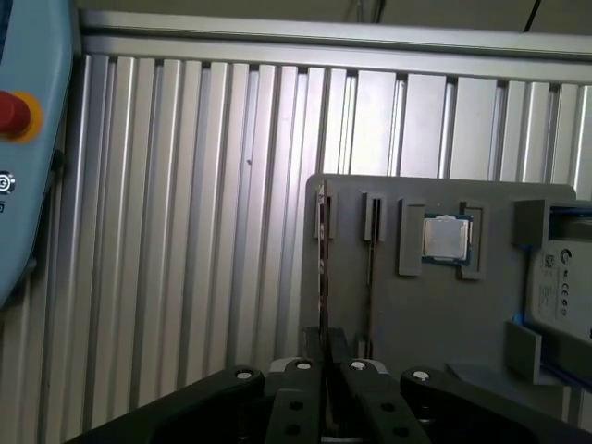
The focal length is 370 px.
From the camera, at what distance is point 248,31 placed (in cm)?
29.3

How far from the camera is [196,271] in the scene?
299mm

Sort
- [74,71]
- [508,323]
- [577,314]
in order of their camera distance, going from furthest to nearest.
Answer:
[74,71], [508,323], [577,314]

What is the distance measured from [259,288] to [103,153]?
17.2 centimetres

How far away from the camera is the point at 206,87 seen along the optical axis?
302mm

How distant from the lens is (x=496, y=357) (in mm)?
280

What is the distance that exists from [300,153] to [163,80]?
5.08 inches

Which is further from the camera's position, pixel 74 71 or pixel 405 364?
pixel 74 71

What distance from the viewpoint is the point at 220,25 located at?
296 mm

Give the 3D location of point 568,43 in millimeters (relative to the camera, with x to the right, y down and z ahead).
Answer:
(209, -140, 278)

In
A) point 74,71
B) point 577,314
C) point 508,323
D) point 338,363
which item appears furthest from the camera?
point 74,71

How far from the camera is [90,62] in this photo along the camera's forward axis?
303 mm

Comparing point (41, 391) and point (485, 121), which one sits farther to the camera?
point (41, 391)

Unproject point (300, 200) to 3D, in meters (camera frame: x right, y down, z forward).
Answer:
(0.003, -0.021, 0.293)

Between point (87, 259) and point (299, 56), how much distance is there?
242mm

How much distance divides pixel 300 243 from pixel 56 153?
20.8cm

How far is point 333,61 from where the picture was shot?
0.955 feet

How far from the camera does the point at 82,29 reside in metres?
0.305

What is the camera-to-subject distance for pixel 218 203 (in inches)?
11.73

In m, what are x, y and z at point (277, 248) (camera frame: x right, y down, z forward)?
(-0.015, 0.018, 0.294)

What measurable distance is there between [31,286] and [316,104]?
0.932 ft

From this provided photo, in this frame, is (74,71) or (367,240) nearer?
(367,240)

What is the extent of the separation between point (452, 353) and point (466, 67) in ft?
0.736
